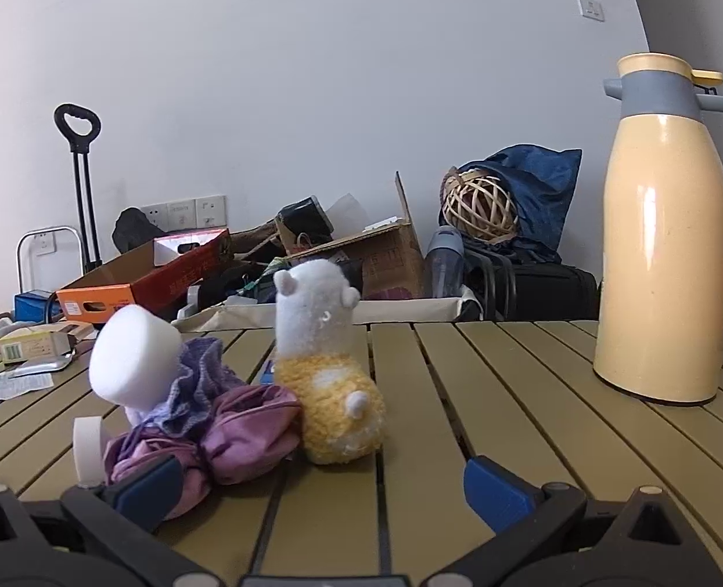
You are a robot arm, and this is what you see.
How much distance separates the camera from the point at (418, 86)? Depth: 111.3 centimeters.
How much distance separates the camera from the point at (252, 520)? Depth: 19.7 centimeters.
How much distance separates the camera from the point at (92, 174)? Depth: 111.5 centimeters.
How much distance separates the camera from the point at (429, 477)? Depth: 23.8 centimeters.
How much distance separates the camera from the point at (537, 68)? Depth: 110.8 centimeters.
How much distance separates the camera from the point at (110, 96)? Depth: 107.9 centimeters.
